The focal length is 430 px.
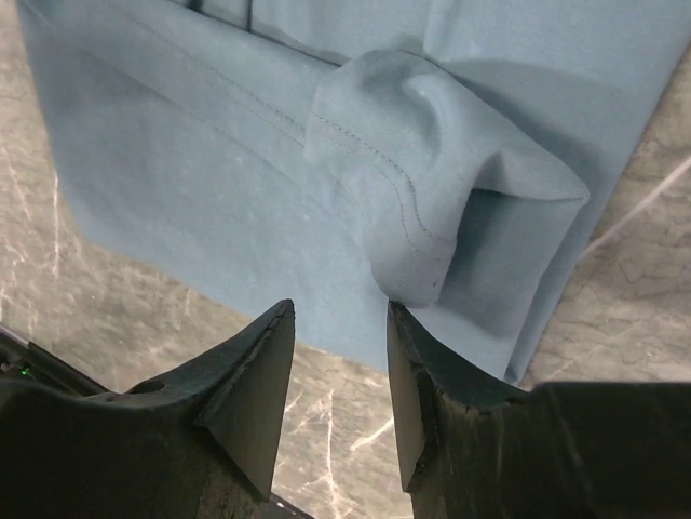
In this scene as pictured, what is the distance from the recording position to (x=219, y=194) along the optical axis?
8.54 inches

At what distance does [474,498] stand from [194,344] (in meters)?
0.293

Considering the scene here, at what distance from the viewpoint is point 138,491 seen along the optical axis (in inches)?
2.06

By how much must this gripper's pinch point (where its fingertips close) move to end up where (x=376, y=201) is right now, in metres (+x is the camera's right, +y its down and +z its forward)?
(0.013, -0.039, 0.005)

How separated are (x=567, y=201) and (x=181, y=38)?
0.172m

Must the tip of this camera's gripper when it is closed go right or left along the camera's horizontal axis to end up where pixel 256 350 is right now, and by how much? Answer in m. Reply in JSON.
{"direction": "left", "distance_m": 0.017}

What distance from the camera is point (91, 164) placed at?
24.7cm

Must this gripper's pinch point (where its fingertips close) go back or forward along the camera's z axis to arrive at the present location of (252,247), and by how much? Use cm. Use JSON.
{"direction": "forward", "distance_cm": 7.2}

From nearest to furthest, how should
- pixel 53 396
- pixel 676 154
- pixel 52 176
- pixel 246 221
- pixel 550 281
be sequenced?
pixel 53 396, pixel 676 154, pixel 550 281, pixel 246 221, pixel 52 176

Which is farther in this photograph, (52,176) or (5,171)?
(5,171)

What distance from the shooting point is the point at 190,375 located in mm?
82

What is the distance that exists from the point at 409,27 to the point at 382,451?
0.235 meters

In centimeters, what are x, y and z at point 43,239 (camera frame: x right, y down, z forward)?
(-25.8, -1.5, 34.8)

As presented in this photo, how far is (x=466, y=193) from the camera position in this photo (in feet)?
0.435

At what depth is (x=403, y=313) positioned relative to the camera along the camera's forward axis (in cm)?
12.8

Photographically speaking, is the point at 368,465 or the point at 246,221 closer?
the point at 246,221

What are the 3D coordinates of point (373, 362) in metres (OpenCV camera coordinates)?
(0.009, 0.051, 0.207)

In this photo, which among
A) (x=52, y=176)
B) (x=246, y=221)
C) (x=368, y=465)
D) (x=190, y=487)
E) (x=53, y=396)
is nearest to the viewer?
(x=53, y=396)

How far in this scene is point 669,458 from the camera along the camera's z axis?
3.0cm

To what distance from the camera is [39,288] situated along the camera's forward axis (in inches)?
15.40

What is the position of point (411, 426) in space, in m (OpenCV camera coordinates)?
(0.011, 0.033, 0.084)

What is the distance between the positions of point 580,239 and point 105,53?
0.763 feet

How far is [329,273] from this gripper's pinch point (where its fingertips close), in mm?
56

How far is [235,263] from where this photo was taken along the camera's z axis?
230 mm

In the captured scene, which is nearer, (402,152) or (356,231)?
(402,152)

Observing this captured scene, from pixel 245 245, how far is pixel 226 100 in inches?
2.86

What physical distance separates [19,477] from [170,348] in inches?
12.68
